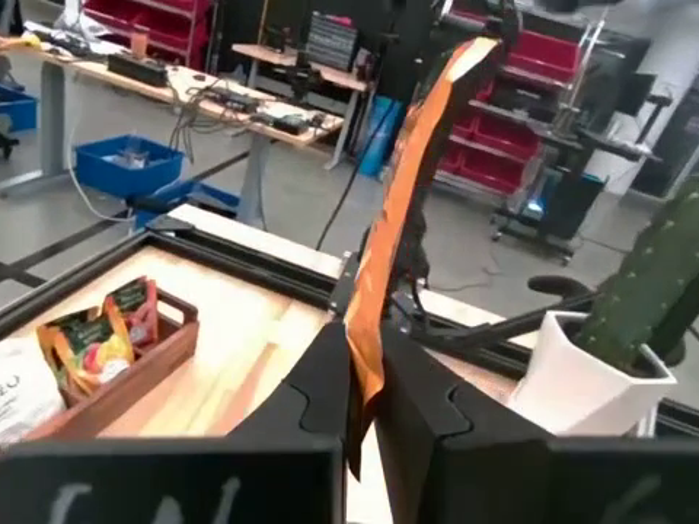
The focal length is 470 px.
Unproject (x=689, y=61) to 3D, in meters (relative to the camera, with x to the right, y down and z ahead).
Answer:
(2.793, -1.650, 4.069)

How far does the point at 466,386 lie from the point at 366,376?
24 millimetres

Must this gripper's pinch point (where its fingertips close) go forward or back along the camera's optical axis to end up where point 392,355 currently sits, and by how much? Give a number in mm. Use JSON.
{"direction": "back", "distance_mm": 22}

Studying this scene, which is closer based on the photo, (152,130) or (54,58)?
(54,58)

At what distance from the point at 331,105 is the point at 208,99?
2616 mm

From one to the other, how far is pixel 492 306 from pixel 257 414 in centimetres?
294.6

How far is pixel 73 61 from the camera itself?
78.90 inches

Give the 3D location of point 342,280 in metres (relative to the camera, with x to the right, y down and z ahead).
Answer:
(-0.012, 0.029, 0.749)

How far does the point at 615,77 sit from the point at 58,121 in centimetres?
395.6

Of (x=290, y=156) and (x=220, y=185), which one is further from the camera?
(x=290, y=156)

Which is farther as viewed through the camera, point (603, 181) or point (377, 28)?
point (377, 28)

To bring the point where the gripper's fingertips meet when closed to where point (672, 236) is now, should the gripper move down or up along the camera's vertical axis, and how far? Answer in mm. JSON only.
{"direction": "up", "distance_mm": 45}

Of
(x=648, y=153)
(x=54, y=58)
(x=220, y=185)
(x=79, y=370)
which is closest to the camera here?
(x=79, y=370)

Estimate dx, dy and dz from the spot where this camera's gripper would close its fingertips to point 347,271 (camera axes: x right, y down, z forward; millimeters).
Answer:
(-7, -4, 664)

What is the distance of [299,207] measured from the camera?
340.5 cm

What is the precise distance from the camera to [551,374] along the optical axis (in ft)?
1.840

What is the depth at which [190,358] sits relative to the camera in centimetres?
53.4

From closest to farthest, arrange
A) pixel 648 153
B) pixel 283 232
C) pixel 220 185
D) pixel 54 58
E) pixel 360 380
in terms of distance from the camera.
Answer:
pixel 360 380
pixel 54 58
pixel 283 232
pixel 220 185
pixel 648 153

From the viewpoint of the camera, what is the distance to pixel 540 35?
157.37 inches

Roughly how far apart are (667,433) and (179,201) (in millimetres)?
2363

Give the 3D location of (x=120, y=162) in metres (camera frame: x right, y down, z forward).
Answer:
(-1.408, -0.612, 2.795)

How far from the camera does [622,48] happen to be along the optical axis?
4076 mm

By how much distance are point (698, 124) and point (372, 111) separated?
2.842 meters

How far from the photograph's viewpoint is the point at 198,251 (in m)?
0.727

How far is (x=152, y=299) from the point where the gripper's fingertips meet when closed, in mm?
458

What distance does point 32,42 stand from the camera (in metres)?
2.020

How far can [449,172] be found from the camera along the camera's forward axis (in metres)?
4.428
